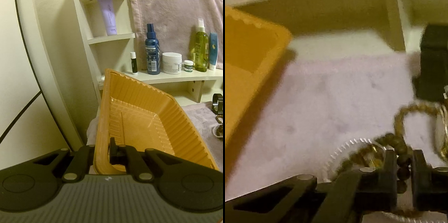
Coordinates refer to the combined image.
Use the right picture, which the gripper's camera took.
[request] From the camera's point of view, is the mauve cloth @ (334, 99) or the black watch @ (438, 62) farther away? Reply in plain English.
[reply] The mauve cloth is deeper.
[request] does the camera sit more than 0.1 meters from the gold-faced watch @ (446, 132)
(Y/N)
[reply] Y
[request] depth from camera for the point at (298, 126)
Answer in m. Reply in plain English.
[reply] Roughly 0.254 meters from the viewpoint.
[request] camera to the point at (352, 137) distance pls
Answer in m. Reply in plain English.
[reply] Maybe 0.227 meters.
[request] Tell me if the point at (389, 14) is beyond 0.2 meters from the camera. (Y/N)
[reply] Y
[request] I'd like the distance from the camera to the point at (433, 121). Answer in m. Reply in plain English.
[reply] Roughly 0.214 meters.
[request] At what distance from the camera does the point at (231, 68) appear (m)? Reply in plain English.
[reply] That's 0.325 meters.
